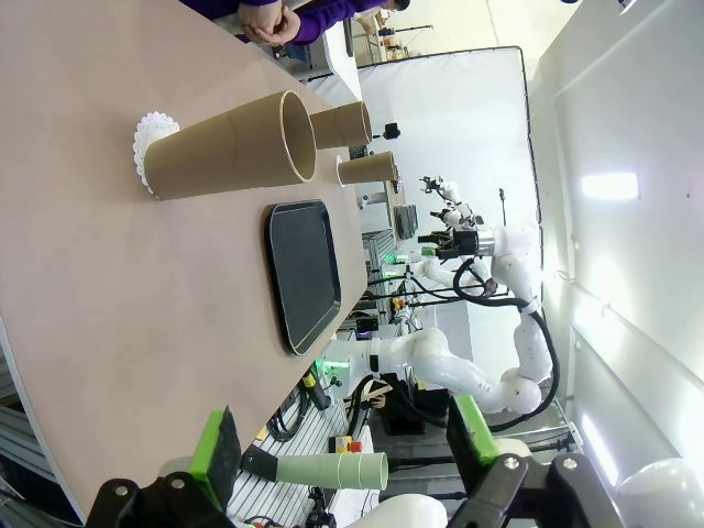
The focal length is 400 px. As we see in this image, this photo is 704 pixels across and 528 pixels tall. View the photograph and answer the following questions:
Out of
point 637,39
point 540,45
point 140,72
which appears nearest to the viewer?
point 140,72

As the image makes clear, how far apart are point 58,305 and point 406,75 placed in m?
4.080

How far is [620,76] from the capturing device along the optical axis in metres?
2.437

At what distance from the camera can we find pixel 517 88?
3.561 metres

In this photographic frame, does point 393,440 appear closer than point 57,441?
No

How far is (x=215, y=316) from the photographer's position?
467mm

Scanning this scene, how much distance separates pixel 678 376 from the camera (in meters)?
1.982

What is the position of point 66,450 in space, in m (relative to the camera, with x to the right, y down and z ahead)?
(-0.208, 0.133, 0.226)

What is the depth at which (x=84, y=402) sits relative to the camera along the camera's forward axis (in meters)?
0.256

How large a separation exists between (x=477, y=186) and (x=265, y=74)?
11.617 ft

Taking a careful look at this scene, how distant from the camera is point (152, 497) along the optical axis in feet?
0.277

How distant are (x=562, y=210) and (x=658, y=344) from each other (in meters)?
2.037

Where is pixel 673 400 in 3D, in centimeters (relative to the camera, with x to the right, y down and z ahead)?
(228.7, 88.9, 199.3)

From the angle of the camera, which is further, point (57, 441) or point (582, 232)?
point (582, 232)

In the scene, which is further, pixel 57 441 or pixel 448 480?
pixel 448 480

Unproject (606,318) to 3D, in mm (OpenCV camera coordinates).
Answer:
(2378, 412, 3074)

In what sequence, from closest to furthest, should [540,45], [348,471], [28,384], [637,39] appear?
[28,384], [348,471], [637,39], [540,45]

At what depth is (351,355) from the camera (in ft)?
3.816

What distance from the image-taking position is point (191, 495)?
8.3 cm

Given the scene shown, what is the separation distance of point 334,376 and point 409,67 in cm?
352.6

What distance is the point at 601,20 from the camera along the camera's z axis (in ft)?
8.169

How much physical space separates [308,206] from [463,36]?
383.4 centimetres

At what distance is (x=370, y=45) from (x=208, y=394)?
4.188 metres
